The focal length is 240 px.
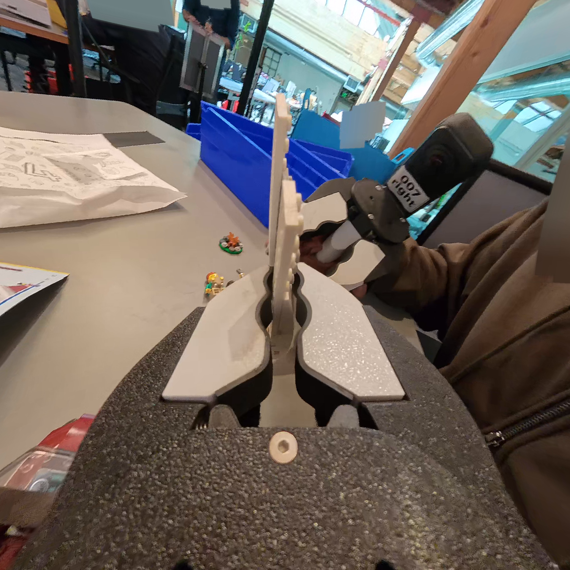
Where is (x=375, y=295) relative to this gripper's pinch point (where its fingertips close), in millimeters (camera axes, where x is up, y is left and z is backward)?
(-27, -151, -254)

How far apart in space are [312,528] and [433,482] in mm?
24

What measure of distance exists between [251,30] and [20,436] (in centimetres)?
695.3

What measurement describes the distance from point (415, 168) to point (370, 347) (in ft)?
0.633

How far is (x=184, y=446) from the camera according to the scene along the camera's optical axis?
0.050 metres

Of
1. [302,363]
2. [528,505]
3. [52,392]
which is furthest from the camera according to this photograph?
[528,505]

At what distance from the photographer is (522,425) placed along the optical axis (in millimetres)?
199

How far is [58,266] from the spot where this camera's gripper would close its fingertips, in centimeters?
20.2

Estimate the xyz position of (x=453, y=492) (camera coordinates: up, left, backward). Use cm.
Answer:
(-3.8, -3.1, -4.3)

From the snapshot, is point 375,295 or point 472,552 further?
point 375,295

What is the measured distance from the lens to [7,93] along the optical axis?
384 mm

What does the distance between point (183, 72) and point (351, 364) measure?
1980 mm

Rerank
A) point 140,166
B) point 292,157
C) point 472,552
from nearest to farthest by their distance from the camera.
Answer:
point 472,552, point 140,166, point 292,157

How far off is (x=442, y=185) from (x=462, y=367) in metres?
0.205

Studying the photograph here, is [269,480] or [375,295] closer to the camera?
[269,480]

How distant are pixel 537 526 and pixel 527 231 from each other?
278mm

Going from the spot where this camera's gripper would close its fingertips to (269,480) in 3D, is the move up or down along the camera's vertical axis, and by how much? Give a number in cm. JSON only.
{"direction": "down", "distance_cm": 4.6}

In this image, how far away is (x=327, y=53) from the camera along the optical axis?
4960 millimetres

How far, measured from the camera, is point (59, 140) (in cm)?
34.1

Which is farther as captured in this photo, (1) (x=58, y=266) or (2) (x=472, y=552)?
(1) (x=58, y=266)

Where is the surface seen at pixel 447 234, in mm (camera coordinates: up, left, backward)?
(150, -488, -717)

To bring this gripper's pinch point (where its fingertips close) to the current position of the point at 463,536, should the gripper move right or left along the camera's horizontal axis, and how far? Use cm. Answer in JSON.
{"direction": "right", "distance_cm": 3.0}

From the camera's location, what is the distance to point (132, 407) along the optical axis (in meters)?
0.061

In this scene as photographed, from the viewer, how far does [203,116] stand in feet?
1.556

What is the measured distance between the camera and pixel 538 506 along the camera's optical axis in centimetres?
17.3

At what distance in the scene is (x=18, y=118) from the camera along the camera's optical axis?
346 mm

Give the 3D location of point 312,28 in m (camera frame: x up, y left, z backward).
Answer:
(5.110, -0.554, -4.772)
